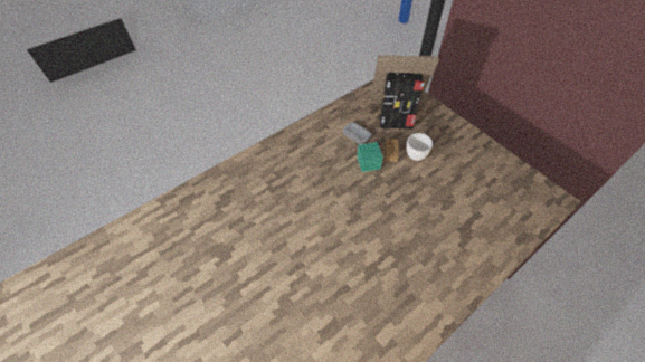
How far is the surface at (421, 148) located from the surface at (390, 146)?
About 4 inches
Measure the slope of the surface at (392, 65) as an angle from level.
About 72°
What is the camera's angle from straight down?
About 35°
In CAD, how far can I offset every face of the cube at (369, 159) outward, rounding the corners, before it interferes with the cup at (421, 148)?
About 3 inches
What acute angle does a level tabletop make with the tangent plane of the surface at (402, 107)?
About 90°
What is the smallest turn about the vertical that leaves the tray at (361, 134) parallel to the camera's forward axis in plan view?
About 47°
